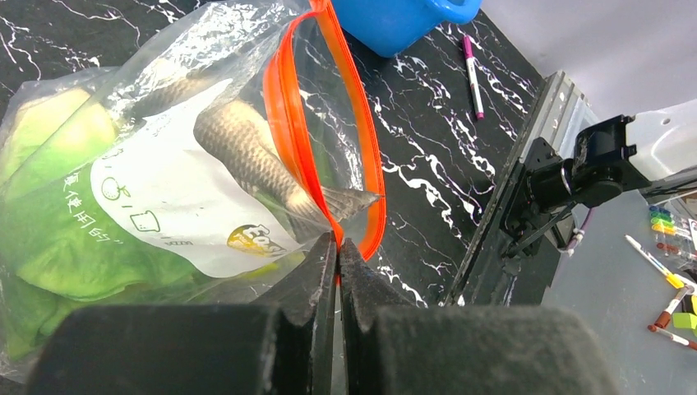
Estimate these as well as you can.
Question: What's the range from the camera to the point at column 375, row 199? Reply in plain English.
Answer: It's about 17.7 centimeters away.

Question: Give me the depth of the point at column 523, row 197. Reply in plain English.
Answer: I'd say 50.3 centimeters.

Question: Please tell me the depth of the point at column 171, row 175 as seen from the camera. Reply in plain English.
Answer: The depth is 13.7 centimeters.

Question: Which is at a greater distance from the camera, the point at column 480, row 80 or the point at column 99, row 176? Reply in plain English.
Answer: The point at column 480, row 80, it's more distant.

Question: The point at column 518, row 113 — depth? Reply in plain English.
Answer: I'd estimate 57.2 centimeters.

